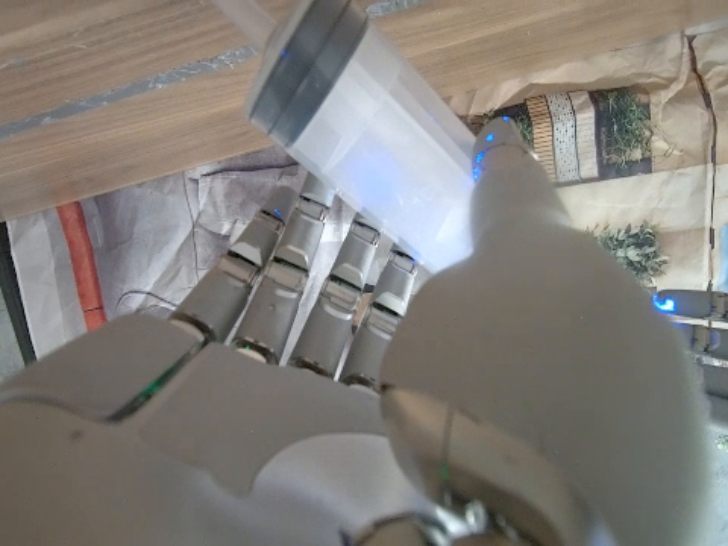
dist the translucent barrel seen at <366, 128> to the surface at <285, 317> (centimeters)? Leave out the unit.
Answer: 6.3
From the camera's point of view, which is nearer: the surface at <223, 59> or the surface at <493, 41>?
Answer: surface at <223, 59>
